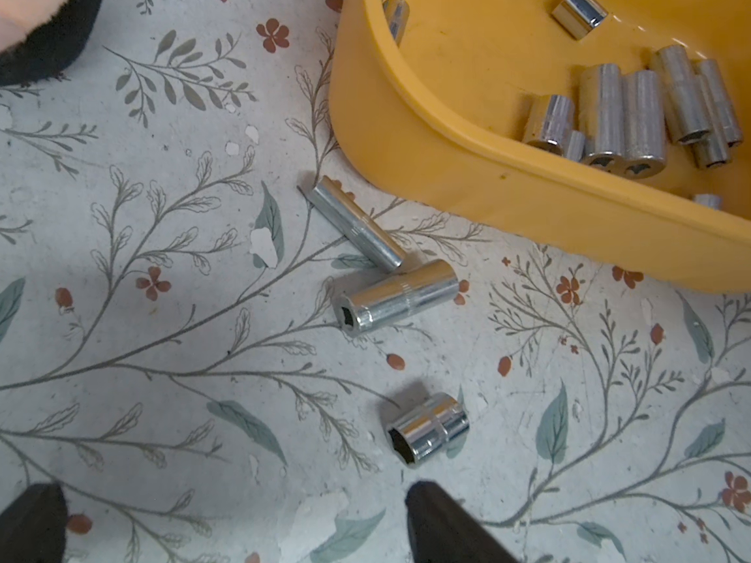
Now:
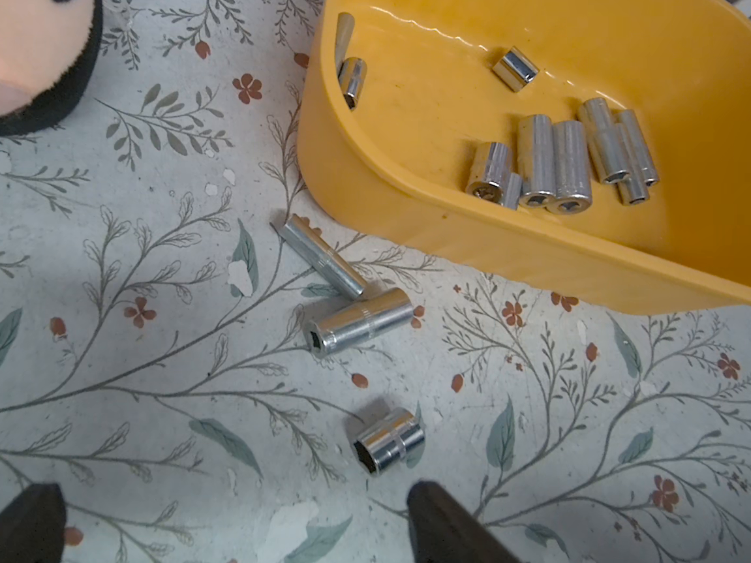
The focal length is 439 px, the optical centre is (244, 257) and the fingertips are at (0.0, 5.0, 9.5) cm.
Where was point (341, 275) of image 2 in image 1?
[377, 245]
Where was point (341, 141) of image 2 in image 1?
[387, 88]
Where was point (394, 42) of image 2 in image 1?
out of view
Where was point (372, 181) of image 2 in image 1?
[421, 134]
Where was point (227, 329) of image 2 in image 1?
[249, 303]
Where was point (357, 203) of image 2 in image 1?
[399, 163]
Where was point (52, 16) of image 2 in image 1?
out of view
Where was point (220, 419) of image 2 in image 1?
[241, 402]
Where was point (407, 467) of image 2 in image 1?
[447, 457]
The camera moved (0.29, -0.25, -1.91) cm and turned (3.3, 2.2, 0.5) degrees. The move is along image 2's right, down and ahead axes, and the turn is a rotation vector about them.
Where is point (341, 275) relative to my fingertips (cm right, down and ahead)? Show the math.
Match in image 1: (377, 245)
Lens distortion: small
Corrected for the turn = (377, 245) rotated by (-3.3, -2.2, -0.5) degrees = (359, 269)
Shift in x = 359 - 341 = 18 px
Pixels from centre = 359 - 244 = 115 px
Depth = (focal length * move right - pixels from centre * move ahead) / shift = (439 * 0.29 - 115 * (-1.91)) / 18 = (127.31 - (-219.65)) / 18 = 346.96 / 18 = 19.3 cm
Right of the camera = (x - centre x) * depth / focal length = (341 - 244) * 19.3 / 439 = 4.3 cm
Down from the camera = (y - centre y) * depth / focal length = (275 - 257) * 19.3 / 439 = 0.8 cm
From the fingertips = (right, down, depth) - fingertips = (4.3, 0.8, 19.3) - (0.0, 5.0, 9.5) = (4.3, -4.2, 9.8) cm
Between the fingers? no
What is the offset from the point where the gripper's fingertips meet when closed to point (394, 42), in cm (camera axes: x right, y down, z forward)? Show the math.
Match in image 1: out of view, so can't triangulate
Estimated depth: about 25.3 cm
Right of the camera: about 8.7 cm
Down from the camera: about -11.6 cm
From the fingertips = (right, down, depth) - fingertips = (8.7, -11.6, 25.3) - (0.0, 5.0, 9.5) = (8.7, -16.6, 15.8) cm
Between the fingers? no
